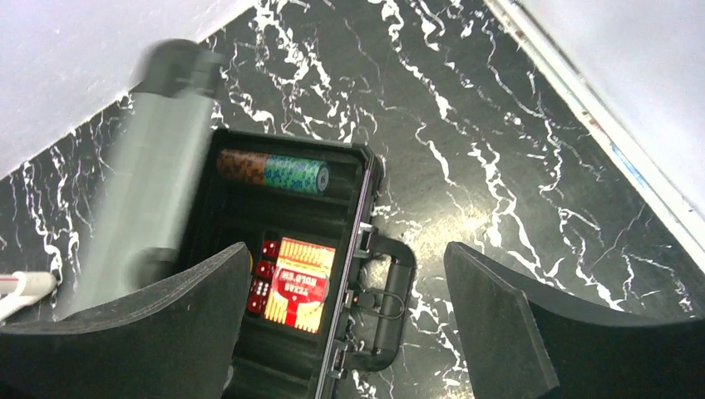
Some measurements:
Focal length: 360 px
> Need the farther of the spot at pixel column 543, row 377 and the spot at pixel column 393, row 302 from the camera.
the spot at pixel column 393, row 302
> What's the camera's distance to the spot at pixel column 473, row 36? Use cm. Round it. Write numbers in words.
forty-three centimetres
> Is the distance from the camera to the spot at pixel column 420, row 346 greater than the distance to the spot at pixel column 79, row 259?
no
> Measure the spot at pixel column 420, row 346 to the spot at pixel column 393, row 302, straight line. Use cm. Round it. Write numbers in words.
six centimetres
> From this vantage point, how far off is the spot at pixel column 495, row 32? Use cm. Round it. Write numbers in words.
forty-three centimetres
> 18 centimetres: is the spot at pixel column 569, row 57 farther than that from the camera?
yes
